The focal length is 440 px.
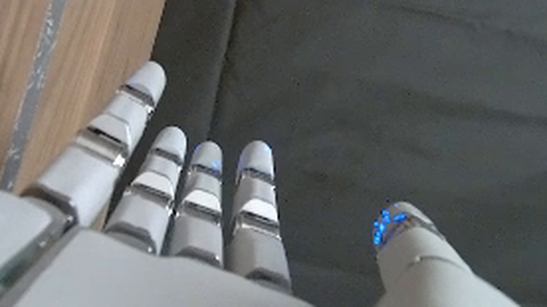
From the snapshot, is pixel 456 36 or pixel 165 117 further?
pixel 456 36

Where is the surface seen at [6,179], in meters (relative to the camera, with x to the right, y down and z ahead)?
(-0.143, 0.013, 0.222)

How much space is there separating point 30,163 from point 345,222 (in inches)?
14.29

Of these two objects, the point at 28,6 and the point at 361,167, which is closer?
the point at 28,6

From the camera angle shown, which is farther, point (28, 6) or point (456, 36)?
point (456, 36)

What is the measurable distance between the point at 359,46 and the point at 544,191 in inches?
10.53

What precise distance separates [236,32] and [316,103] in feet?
0.39

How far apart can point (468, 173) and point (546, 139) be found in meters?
0.10

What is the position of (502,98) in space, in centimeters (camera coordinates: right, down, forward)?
(26.4, -6.0, 55.0)

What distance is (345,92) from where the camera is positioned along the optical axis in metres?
0.53

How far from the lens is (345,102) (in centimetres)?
52.5

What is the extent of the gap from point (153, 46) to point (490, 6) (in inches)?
15.66

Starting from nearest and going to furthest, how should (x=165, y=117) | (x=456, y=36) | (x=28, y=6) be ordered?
(x=28, y=6) → (x=165, y=117) → (x=456, y=36)

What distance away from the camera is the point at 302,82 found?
51.8cm

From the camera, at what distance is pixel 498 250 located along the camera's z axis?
21.43 inches

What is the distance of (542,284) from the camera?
21.66 inches

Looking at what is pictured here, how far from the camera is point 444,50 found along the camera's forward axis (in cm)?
54.2

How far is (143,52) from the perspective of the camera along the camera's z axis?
1.512 ft

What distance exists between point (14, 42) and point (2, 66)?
0.01m

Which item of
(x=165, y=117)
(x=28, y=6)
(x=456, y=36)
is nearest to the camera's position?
(x=28, y=6)

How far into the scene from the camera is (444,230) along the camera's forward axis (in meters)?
0.54

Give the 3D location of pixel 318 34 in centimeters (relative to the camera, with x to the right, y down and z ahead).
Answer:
(4.9, -12.8, 52.1)

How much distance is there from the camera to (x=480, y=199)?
544 millimetres
